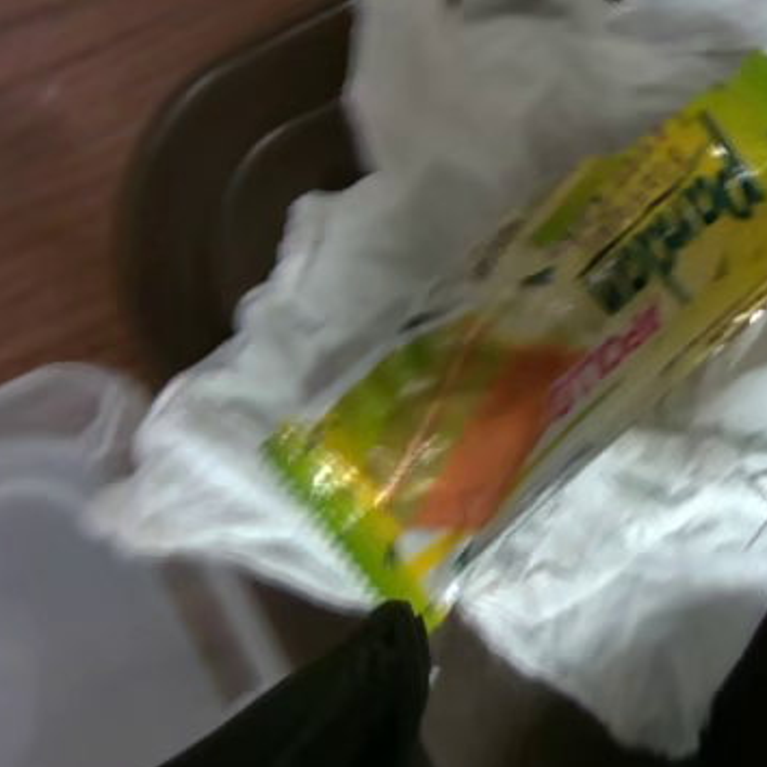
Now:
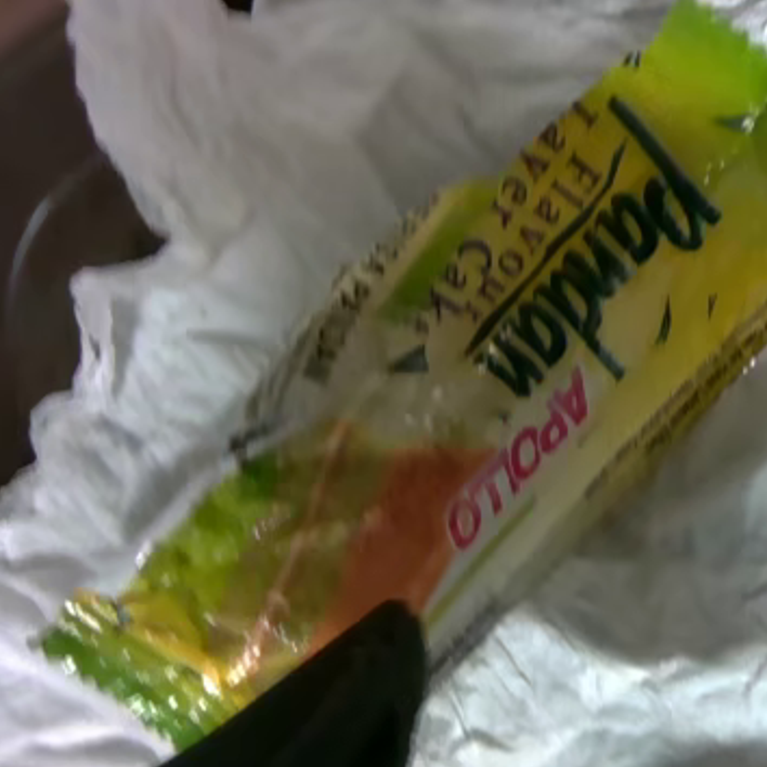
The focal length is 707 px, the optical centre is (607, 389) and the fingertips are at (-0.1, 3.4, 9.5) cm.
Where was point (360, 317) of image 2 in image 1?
[515, 241]
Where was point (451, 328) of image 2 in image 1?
[573, 257]
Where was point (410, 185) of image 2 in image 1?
[549, 157]
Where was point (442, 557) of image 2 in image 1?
[541, 424]
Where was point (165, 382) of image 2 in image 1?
[336, 286]
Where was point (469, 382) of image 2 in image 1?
[576, 299]
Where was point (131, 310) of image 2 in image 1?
[324, 229]
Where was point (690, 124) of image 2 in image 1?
[752, 134]
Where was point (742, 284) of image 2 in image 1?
out of view
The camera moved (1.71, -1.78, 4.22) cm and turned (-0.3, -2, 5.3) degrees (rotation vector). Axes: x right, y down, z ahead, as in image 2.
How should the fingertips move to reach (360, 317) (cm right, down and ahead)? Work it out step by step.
Match in image 1: (515, 241)
Lens distortion: small
Without the rotation = (515, 241) rotated by (0.3, 2, -5.3) degrees = (526, 246)
Disparity in x = 526 - 360 = 166 px
Pixels from centre = 526 - 607 = -81 px
Depth = (focal length * move right - pixels from centre * move ahead) / disparity = (707 * 1.71 - (-81) * 4.22) / 166 = (1208.97 - (-341.82)) / 166 = 1550.79 / 166 = 9.3 cm
Right of the camera = (x - centre x) * depth / focal length = (360 - 607) * 9.3 / 707 = -3.2 cm
Down from the camera = (y - centre y) * depth / focal length = (317 - 389) * 9.3 / 707 = -0.9 cm
From the fingertips = (right, down, depth) - fingertips = (-3.2, -0.9, 9.3) - (-0.1, 3.4, 9.5) = (-3.1, -4.3, -0.2) cm
If I closed now, would that point be between the fingertips? no
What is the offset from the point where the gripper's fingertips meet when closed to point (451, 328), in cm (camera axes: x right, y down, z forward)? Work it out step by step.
Match in image 1: (573, 257)
Lens distortion: small
Without the rotation = (573, 257) rotated by (0.3, 2, -5.3) degrees = (585, 256)
Disparity in x = 585 - 451 = 134 px
Pixels from centre = 585 - 607 = -22 px
Depth = (focal length * move right - pixels from centre * move ahead) / disparity = (707 * 1.71 - (-22) * 4.22) / 134 = (1208.97 - (-92.84)) / 134 = 1301.81 / 134 = 9.7 cm
Right of the camera = (x - centre x) * depth / focal length = (451 - 607) * 9.7 / 707 = -2.1 cm
Down from the camera = (y - centre y) * depth / focal length = (328 - 389) * 9.7 / 707 = -0.8 cm
From the fingertips = (right, down, depth) - fingertips = (-2.1, -0.8, 9.7) - (-0.1, 3.4, 9.5) = (-2.0, -4.2, 0.2) cm
If I closed now, would that point be between the fingertips? no
